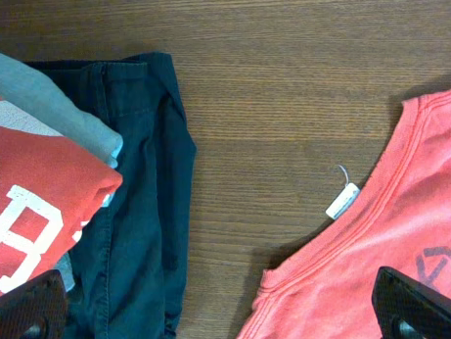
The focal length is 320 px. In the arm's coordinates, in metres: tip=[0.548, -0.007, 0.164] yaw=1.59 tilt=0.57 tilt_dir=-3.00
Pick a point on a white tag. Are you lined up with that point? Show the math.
White tag: pixel (348, 195)
Where the gripper would land: (237, 237)
Error right in the picture ≈ 0.089 m
Error up in the picture ≈ 0.035 m
Picture right, in the arm's axes = (cos(yaw), sin(yaw)) = (cos(1.59), sin(1.59)) = (-0.019, 1.000)
Picture up, in the arm's axes = (-sin(yaw), cos(yaw)) = (-1.000, -0.019)
Move = error right · picture right + error up · picture up = 0.089 · (-0.019, 1.000) + 0.035 · (-1.000, -0.019) = (-0.037, 0.088) m
Goal = tip + move = (0.548, -0.007) + (-0.037, 0.088) = (0.511, 0.081) m
Length of the move = √((-0.037)² + 0.088²) = 0.095 m
Lined up (within 0.02 m)? 0.095 ≥ 0.02, so no
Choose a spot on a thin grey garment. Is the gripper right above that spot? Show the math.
Thin grey garment: pixel (7, 77)
Where the gripper would land: (237, 237)
Error right in the picture ≈ -0.144 m
Error up in the picture ≈ 0.105 m
Picture right, in the arm's axes = (cos(yaw), sin(yaw)) = (cos(1.59), sin(1.59)) = (-0.019, 1.000)
Picture up, in the arm's axes = (-sin(yaw), cos(yaw)) = (-1.000, -0.019)
Move = error right · picture right + error up · picture up = -0.144 · (-0.019, 1.000) + 0.105 · (-1.000, -0.019) = (-0.102, -0.146) m
Goal = tip + move = (0.548, -0.007) + (-0.102, -0.146) = (0.446, -0.153) m
Length of the move = √((-0.102)² + (-0.146)²) = 0.178 m
Lined up (within 0.02 m)? 0.178 ≥ 0.02, so no
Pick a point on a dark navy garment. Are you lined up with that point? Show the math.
Dark navy garment: pixel (128, 254)
Where the gripper would land: (237, 237)
Error right in the picture ≈ -0.075 m
Error up in the picture ≈ -0.009 m
Picture right, in the arm's axes = (cos(yaw), sin(yaw)) = (cos(1.59), sin(1.59)) = (-0.019, 1.000)
Picture up, in the arm's axes = (-sin(yaw), cos(yaw)) = (-1.000, -0.019)
Move = error right · picture right + error up · picture up = -0.075 · (-0.019, 1.000) + (-0.009) · (-1.000, -0.019) = (0.010, -0.075) m
Goal = tip + move = (0.548, -0.007) + (0.010, -0.075) = (0.558, -0.082) m
Length of the move = √(0.010² + (-0.075)²) = 0.076 m
Lined up (within 0.02 m)? 0.076 ≥ 0.02, so no
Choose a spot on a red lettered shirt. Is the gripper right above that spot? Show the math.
Red lettered shirt: pixel (437, 221)
Where the gripper would land: (237, 237)
Error right in the picture ≈ 0.155 m
Error up in the picture ≈ 0.015 m
Picture right, in the arm's axes = (cos(yaw), sin(yaw)) = (cos(1.59), sin(1.59)) = (-0.019, 1.000)
Picture up, in the arm's axes = (-sin(yaw), cos(yaw)) = (-1.000, -0.019)
Move = error right · picture right + error up · picture up = 0.155 · (-0.019, 1.000) + 0.015 · (-1.000, -0.019) = (-0.018, 0.155) m
Goal = tip + move = (0.548, -0.007) + (-0.018, 0.155) = (0.530, 0.148) m
Length of the move = √((-0.018)² + 0.155²) = 0.156 m
Lined up (within 0.02 m)? 0.156 ≥ 0.02, so no
